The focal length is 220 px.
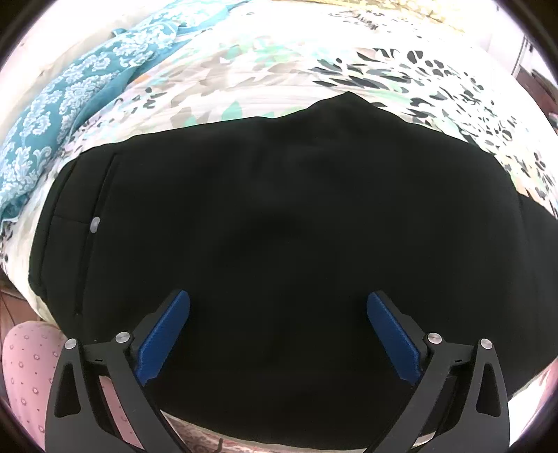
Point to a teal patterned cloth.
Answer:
(70, 105)

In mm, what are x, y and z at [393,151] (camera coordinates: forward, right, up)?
(126, 81, 55)

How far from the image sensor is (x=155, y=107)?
245 mm

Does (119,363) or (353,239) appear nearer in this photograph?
(119,363)

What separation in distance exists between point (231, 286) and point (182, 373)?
6.1cm

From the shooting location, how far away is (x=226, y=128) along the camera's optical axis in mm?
150

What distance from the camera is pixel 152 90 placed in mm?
276

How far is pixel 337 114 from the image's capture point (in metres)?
0.142

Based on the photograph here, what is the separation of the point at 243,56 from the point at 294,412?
0.452m

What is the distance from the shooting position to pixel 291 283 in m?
0.113

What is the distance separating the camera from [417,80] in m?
0.227

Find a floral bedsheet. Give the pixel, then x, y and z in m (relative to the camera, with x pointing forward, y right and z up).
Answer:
[279,63], at (0.257, 0.005, 0.257)

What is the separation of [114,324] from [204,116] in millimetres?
221

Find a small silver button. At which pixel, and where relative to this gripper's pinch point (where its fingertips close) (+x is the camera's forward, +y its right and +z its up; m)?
(95, 224), offset (-0.018, -0.127, 0.039)

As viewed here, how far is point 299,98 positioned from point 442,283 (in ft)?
0.726

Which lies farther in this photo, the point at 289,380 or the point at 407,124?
the point at 407,124

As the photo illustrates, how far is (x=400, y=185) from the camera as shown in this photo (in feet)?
0.386

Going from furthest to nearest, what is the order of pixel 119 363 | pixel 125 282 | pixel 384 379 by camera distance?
pixel 125 282 → pixel 384 379 → pixel 119 363

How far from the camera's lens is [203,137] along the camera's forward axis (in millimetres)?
144

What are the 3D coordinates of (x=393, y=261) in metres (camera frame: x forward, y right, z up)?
(0.110, 0.068, -0.018)
